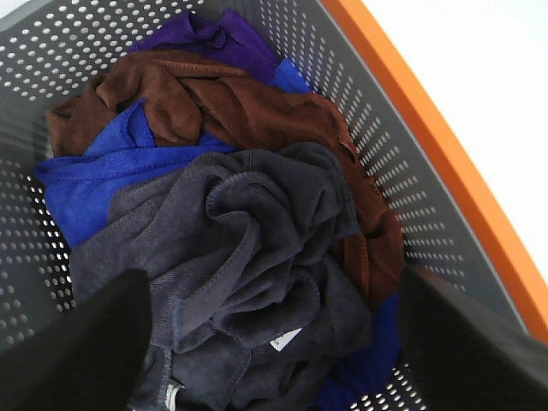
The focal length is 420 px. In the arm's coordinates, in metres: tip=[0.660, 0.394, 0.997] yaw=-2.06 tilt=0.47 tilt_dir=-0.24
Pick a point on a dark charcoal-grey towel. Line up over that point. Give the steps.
Dark charcoal-grey towel: at (249, 248)
Going straight down, the gripper lands at: (297, 256)
Error right in the picture: about -0.028 m
Error up in the picture: about 0.006 m
Picture right, in the arm's axes = (cos(yaw), sin(yaw)) = (cos(-2.06), sin(-2.06)) = (-0.470, -0.883)
Picture up, in the arm's axes = (-sin(yaw), cos(yaw)) = (0.883, -0.470)
Move = error right * picture right + error up * picture up = -0.028 * (-0.470, -0.883) + 0.006 * (0.883, -0.470) = (0.018, 0.022) m
Goal = tip + move = (0.660, 0.394) + (0.018, 0.022) = (0.678, 0.416) m
Length of the move = sqrt(0.018^2 + 0.022^2) = 0.028 m
Lined up before the move (within 0.02 m)? 0.028 >= 0.02, so no
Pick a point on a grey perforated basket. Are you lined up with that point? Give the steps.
Grey perforated basket: at (360, 112)
Going straight down, the gripper lands at: (297, 256)
Error right in the picture: about 0.041 m
Error up in the picture: about 0.095 m
Picture right, in the arm's axes = (cos(yaw), sin(yaw)) = (cos(-2.06), sin(-2.06)) = (-0.470, -0.883)
Picture up, in the arm's axes = (-sin(yaw), cos(yaw)) = (0.883, -0.470)
Move = error right * picture right + error up * picture up = 0.041 * (-0.470, -0.883) + 0.095 * (0.883, -0.470) = (0.065, -0.081) m
Goal = tip + move = (0.660, 0.394) + (0.065, -0.081) = (0.725, 0.313) m
Length of the move = sqrt(0.065^2 + (-0.081)^2) = 0.104 m
Lined up (within 0.02 m)? 0.104 >= 0.02, so no
